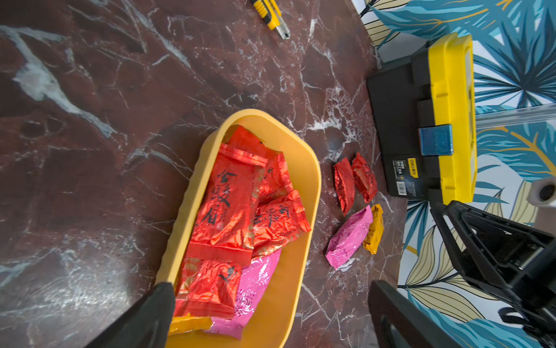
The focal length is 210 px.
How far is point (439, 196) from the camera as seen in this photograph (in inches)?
20.67

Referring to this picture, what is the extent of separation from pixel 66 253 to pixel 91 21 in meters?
0.183

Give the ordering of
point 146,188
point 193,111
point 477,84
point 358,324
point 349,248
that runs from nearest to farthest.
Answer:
point 146,188 → point 193,111 → point 349,248 → point 358,324 → point 477,84

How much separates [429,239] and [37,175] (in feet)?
3.068

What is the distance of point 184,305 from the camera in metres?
0.171

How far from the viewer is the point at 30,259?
149 mm

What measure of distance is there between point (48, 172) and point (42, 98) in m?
0.054

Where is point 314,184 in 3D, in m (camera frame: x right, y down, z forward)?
(0.049, 0.013, 0.287)

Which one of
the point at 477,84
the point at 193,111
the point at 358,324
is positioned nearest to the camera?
the point at 193,111

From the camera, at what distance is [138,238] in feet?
0.642

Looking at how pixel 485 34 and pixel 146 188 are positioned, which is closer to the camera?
pixel 146 188

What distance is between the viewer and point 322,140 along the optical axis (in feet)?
1.318

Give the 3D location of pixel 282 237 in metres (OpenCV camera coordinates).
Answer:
(0.004, 0.068, 0.241)

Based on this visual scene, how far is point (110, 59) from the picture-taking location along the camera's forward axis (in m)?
0.179

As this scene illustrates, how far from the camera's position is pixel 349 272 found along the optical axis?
1.576 feet

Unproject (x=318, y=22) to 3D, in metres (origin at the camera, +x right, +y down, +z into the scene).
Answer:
(0.074, -0.264, 0.387)

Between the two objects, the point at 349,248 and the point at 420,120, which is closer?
the point at 349,248

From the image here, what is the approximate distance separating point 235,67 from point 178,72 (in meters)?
0.076

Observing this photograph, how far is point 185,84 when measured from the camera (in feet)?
0.736

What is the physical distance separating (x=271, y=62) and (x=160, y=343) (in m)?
0.319

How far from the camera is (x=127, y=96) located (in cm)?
18.8

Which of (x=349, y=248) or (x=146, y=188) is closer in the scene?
(x=146, y=188)

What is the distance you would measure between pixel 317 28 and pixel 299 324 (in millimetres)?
498
